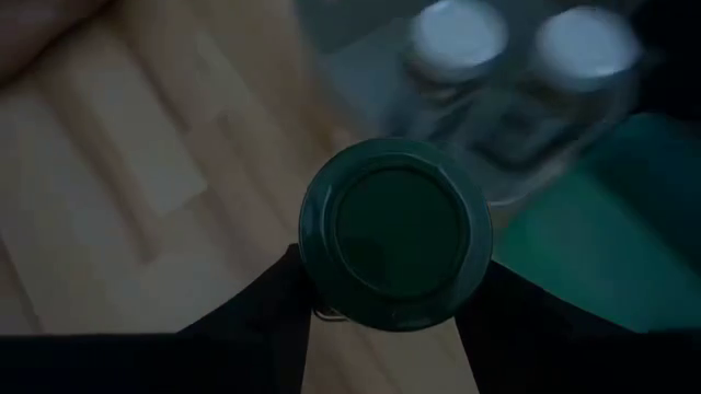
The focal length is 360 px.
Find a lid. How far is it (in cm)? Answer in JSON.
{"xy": [397, 232], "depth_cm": 7.8}
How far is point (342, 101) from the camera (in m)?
0.29
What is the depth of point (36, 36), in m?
0.28
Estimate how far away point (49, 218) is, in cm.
25.1
